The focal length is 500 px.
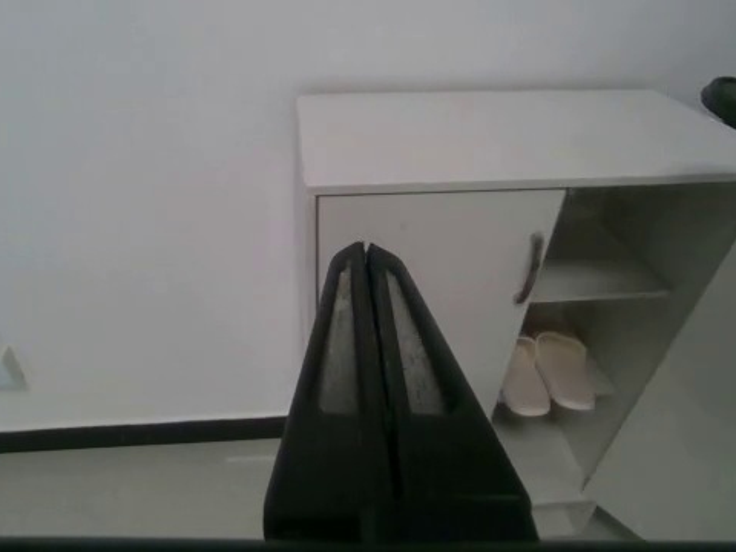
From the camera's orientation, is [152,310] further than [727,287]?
Yes

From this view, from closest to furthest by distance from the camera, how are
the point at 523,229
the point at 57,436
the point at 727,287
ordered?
the point at 523,229, the point at 727,287, the point at 57,436

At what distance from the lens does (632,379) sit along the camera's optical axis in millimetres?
835

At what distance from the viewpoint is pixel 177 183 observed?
0.757 meters

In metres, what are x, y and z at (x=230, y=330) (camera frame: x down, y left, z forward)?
(0.104, 0.264, 0.947)

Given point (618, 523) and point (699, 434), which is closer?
point (699, 434)

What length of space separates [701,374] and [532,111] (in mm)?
433

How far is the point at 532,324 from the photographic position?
951mm

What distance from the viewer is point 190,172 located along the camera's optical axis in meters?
0.751

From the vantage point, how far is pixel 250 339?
0.970m

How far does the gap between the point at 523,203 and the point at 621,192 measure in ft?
1.363

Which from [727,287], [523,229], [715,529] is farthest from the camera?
[715,529]

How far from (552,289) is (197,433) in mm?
807

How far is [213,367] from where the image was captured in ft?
3.284

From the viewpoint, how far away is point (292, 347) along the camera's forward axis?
3.278ft

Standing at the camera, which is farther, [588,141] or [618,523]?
[618,523]

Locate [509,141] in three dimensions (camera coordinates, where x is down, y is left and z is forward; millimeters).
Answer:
(-154, -161, 595)

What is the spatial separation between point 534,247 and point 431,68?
32.2 centimetres

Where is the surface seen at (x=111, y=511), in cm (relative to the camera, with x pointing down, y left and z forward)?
(49.1, 53.6, 99.9)

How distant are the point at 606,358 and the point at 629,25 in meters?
0.524

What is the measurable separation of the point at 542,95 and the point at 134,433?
3.359 ft

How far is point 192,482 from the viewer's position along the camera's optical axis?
105.9cm

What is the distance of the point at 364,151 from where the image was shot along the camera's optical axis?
0.544 metres
